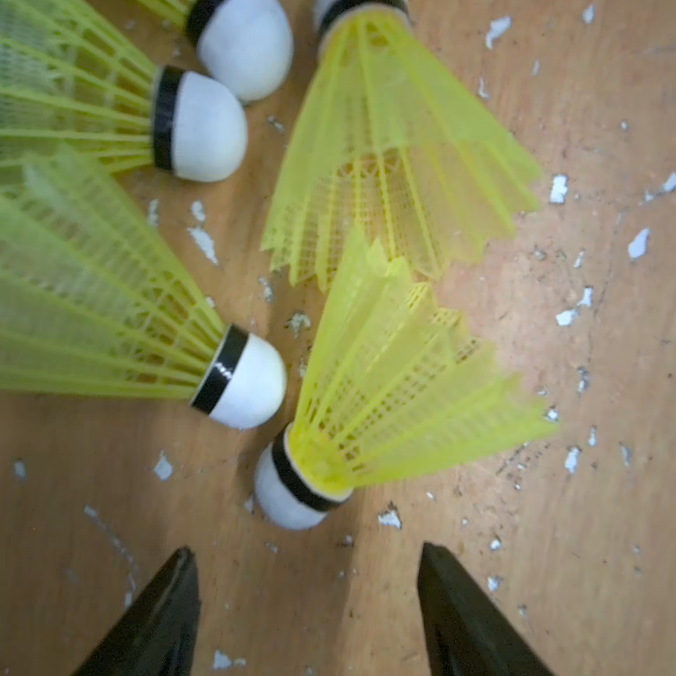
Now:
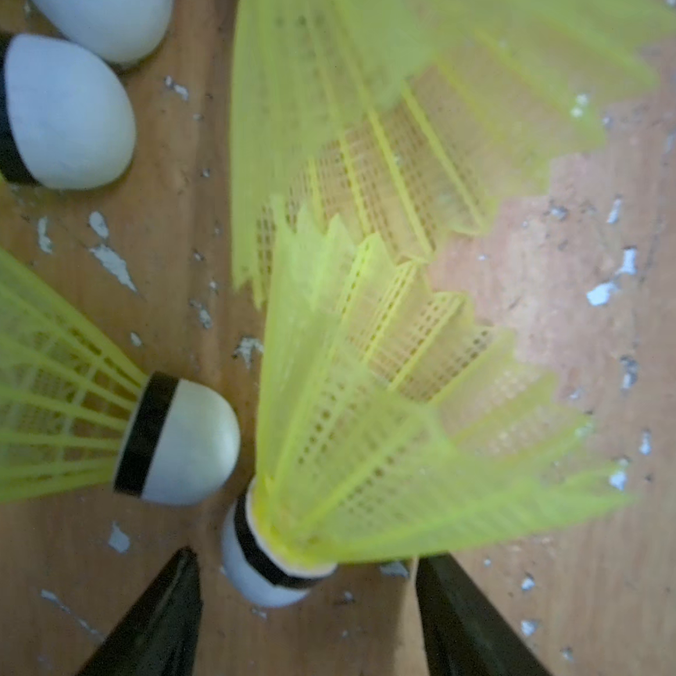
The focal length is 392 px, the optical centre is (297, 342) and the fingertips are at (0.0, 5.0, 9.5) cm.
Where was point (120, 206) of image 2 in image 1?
[217, 200]
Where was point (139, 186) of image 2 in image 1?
[233, 187]
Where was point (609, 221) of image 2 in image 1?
[575, 265]
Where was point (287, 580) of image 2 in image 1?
[310, 498]
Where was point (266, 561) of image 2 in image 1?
[296, 479]
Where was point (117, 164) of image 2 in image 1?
[231, 167]
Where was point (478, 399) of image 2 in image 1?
[470, 384]
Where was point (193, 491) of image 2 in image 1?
[249, 417]
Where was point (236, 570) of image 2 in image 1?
[267, 491]
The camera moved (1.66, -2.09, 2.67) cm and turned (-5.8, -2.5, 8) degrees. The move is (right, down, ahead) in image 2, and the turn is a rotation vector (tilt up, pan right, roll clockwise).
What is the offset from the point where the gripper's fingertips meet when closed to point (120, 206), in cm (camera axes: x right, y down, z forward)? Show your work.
In image 1: (217, 200)
Lens distortion: small
Without the rotation = (217, 200) rotated by (5.8, 2.5, -8) degrees = (209, 167)
Disparity in x = 209 − 120 = 89 px
Pixels from centre = 209 − 297 = -88 px
Depth = (focal length × move right − pixels from centre × move ahead) / disparity = (392 × 1.66 − (-88) × 2.67) / 89 = (650.72 − (-234.96)) / 89 = 885.68 / 89 = 10.0 cm
Right of the camera ≈ -4.5 cm
Down from the camera ≈ -3.2 cm
Offset = (right, down, depth) − fingertips = (-4.5, -3.2, 10.0) − (0.0, 5.0, 9.5) = (-4.5, -8.2, 0.5) cm
Between the fingers? no
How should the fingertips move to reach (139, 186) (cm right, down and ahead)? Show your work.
In image 1: (233, 187)
Lens distortion: small
Without the rotation = (233, 187) rotated by (5.8, 2.5, -8) degrees = (223, 150)
Disparity in x = 223 − 139 = 84 px
Pixels from centre = 223 − 297 = -74 px
Depth = (focal length × move right − pixels from centre × move ahead) / disparity = (392 × 1.66 − (-74) × 2.67) / 84 = (650.72 − (-197.58)) / 84 = 848.3 / 84 = 10.1 cm
Right of the camera ≈ -4.1 cm
Down from the camera ≈ -3.8 cm
Offset = (right, down, depth) − fingertips = (-4.1, -3.8, 10.1) − (0.0, 5.0, 9.5) = (-4.1, -8.8, 0.6) cm
Between the fingers? no
